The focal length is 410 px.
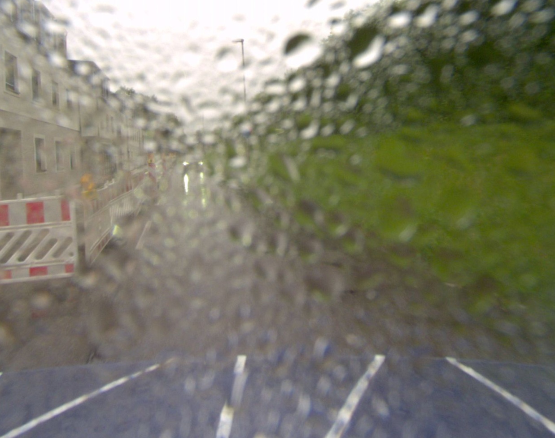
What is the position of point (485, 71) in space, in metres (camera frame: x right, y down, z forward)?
(4.64, -3.34, 9.21)

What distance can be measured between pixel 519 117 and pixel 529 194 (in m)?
3.70

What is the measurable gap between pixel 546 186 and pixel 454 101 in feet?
16.4

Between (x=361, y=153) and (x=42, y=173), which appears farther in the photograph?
(x=42, y=173)

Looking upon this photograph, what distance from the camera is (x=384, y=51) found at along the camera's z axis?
39.4ft

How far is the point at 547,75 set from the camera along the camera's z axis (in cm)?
780

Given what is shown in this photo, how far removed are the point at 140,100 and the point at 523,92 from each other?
7517cm

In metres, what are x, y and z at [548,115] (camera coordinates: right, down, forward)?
(5.11, -2.01, 8.04)

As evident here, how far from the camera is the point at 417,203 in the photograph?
23.5 feet

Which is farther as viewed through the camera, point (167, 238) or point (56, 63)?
point (56, 63)

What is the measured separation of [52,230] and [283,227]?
5390 millimetres

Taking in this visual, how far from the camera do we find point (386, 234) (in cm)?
704

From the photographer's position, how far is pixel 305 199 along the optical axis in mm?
11470

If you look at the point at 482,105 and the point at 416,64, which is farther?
the point at 416,64

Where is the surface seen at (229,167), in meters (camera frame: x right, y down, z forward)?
(-3.45, -3.66, 28.41)

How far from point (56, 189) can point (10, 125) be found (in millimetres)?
5359

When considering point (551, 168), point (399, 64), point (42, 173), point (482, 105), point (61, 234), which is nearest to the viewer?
point (61, 234)

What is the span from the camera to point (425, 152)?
31.5ft

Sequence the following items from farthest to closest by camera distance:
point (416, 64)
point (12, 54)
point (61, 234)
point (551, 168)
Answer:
point (12, 54)
point (416, 64)
point (551, 168)
point (61, 234)

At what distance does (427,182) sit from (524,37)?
334cm

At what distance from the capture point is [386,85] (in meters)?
13.1

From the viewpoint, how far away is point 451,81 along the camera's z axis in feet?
33.4

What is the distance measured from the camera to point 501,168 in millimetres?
7099
